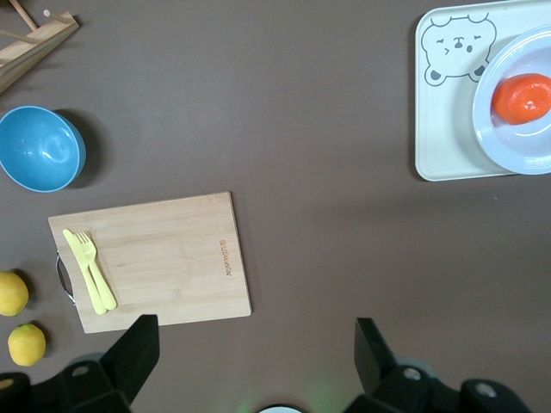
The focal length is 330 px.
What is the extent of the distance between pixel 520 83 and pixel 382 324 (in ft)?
1.52

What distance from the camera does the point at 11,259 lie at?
62.5cm

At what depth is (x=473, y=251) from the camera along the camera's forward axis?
0.60 meters

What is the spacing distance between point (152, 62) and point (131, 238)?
303 mm

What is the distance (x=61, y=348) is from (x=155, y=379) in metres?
0.20

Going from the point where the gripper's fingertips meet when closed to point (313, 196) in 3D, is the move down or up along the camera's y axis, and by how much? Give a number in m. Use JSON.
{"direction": "up", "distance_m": 0.086}

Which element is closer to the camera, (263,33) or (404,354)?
(263,33)

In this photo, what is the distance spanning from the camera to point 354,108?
0.55 meters

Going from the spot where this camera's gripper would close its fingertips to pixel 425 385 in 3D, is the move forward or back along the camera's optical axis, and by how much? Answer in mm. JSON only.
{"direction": "back", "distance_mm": 63}

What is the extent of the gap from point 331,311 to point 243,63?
0.47m

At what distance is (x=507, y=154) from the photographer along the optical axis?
0.56 m

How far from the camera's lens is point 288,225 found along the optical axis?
599 millimetres

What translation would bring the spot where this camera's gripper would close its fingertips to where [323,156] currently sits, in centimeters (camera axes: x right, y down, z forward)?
(8.7, -15.4, 40.5)

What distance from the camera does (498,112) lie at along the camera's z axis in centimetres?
52.5

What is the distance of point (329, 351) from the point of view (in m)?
0.66

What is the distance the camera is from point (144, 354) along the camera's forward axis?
5.42 inches

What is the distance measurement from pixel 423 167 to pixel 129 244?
53.3cm

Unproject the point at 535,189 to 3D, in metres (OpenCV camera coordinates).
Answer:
(0.449, -0.036, 0.576)

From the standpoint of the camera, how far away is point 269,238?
0.61 metres

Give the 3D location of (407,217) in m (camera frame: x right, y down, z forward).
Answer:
(0.230, 0.012, 0.592)

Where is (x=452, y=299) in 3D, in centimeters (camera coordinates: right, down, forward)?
(33.0, 17.0, 62.7)

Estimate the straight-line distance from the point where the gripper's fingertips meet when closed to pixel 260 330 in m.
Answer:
0.52

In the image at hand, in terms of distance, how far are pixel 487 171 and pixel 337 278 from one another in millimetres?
319

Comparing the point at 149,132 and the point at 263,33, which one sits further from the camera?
the point at 149,132

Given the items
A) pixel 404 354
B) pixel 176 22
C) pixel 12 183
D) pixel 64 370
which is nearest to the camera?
pixel 64 370

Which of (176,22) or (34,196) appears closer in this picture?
(176,22)

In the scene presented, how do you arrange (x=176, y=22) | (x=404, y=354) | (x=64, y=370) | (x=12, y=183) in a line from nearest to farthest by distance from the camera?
(x=64, y=370) < (x=176, y=22) < (x=12, y=183) < (x=404, y=354)
